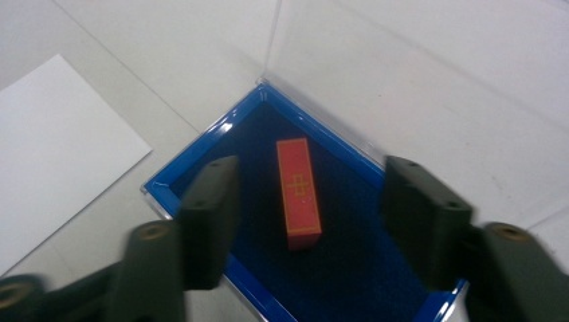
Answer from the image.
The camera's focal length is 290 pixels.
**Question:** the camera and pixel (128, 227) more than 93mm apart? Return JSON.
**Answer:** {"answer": true}

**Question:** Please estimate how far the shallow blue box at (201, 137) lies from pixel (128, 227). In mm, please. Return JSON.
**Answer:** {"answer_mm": 59}

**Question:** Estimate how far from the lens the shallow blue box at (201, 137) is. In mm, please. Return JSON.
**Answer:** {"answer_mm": 147}

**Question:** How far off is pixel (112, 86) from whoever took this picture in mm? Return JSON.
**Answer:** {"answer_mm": 183}

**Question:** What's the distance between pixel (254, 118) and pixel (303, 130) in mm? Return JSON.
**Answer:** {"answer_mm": 27}

